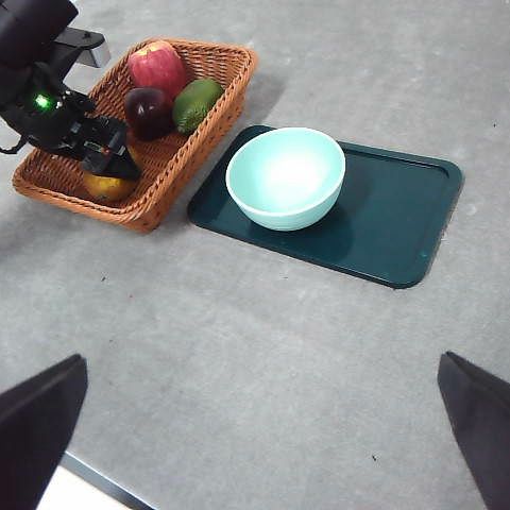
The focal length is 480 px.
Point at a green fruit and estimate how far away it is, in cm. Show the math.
Location: (193, 102)
Edge pixels: (175, 126), (213, 79)
Apparent size = √((213 - 175)² + (126 - 79)²) = 60 px
Real size ≈ 7.4 cm
Depth = focal length · real size / apparent size = 480 · 7.4 / 60 = 59.2 cm
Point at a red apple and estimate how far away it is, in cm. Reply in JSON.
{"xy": [156, 66], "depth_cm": 59.7}
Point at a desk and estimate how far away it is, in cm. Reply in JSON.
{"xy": [232, 340], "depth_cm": 43.8}
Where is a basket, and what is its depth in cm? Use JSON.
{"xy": [169, 181], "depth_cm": 49.8}
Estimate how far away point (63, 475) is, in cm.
39.7
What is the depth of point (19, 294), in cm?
51.6
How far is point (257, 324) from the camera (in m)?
0.44
